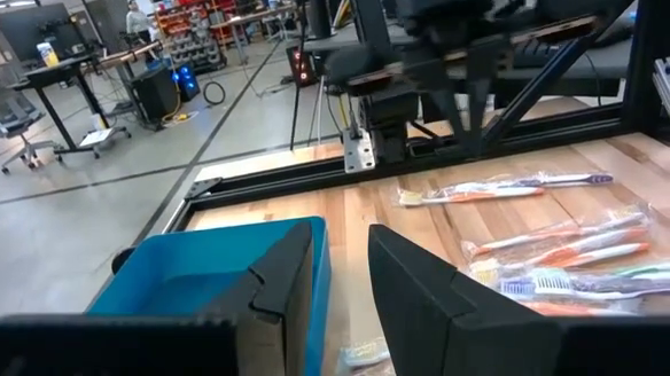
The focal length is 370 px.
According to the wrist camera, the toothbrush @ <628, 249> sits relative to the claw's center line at 142 millimetres down.
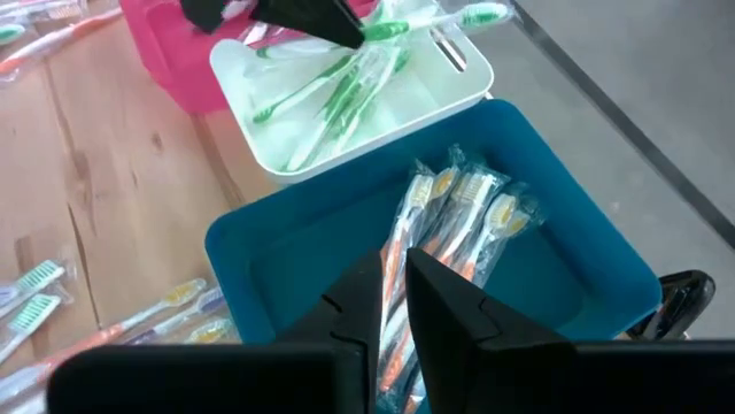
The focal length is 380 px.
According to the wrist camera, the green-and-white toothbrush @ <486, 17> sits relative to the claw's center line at 92 millimetres up.
